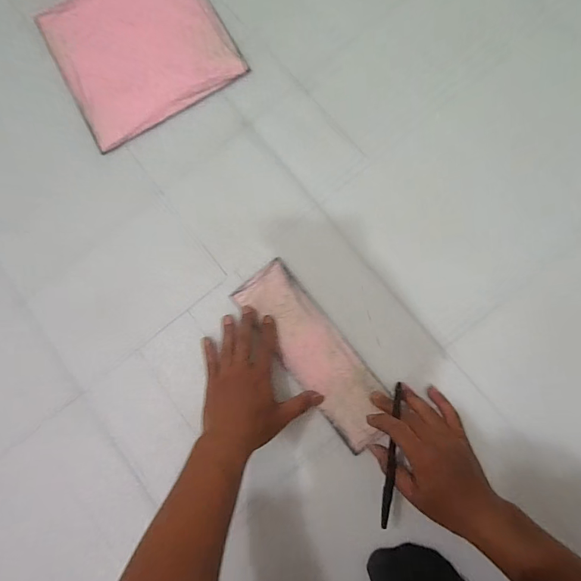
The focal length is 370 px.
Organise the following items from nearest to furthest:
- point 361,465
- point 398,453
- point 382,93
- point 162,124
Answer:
point 398,453, point 361,465, point 382,93, point 162,124

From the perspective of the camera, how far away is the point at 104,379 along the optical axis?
0.49 meters

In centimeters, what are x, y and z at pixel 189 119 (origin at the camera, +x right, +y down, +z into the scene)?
(-14.2, -23.9, 53.4)

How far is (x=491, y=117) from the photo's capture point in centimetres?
46.2

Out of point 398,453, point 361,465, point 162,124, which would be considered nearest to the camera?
point 398,453

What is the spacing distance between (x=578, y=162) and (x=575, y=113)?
0.06 m

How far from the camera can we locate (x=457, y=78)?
474 millimetres

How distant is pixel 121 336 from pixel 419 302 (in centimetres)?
38.9

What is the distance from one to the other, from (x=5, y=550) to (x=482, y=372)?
651 mm

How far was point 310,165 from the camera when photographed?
0.50m

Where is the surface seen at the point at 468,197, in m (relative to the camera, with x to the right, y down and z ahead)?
(0.218, -0.112, 0.460)

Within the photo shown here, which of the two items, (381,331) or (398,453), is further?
(381,331)

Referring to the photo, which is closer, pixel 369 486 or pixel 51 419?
pixel 369 486

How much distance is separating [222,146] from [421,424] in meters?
0.43

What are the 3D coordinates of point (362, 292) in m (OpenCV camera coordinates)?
(0.091, 0.004, 0.468)

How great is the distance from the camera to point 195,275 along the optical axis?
0.49m

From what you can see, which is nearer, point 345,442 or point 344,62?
point 345,442

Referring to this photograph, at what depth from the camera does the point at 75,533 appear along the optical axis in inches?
17.97

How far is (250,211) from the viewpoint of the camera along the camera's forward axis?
19.81 inches

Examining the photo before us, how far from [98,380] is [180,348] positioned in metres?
0.12

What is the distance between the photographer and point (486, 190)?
0.46 meters

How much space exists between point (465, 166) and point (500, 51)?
0.513 feet

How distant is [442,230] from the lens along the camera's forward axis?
46.3 cm
